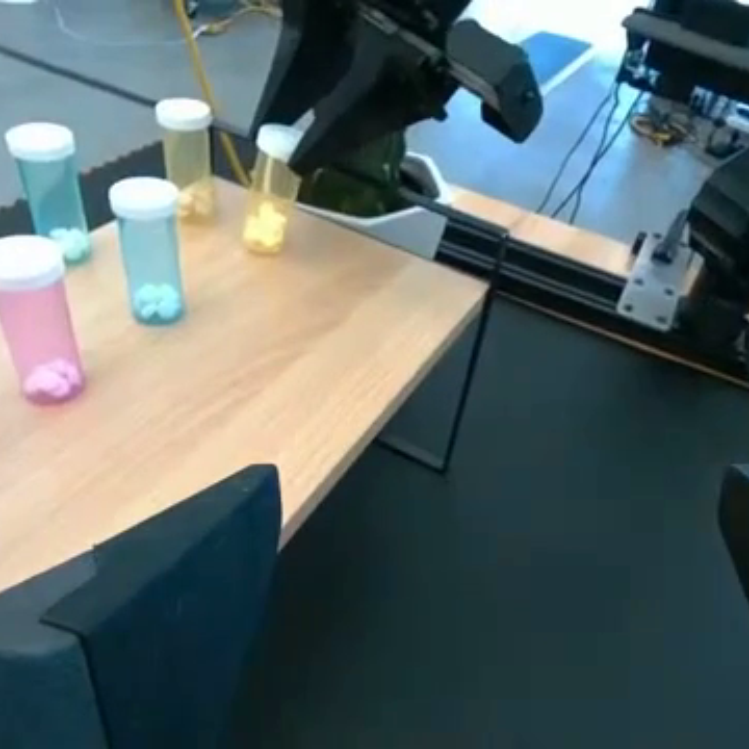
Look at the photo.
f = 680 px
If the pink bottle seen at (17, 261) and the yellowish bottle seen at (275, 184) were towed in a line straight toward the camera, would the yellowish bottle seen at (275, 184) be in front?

No.

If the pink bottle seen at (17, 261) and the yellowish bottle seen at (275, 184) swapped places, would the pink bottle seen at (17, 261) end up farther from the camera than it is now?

Yes.

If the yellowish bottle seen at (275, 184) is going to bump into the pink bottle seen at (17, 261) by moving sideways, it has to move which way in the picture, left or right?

Left.

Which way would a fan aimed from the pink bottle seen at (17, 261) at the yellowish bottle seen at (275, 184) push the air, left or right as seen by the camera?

Right.

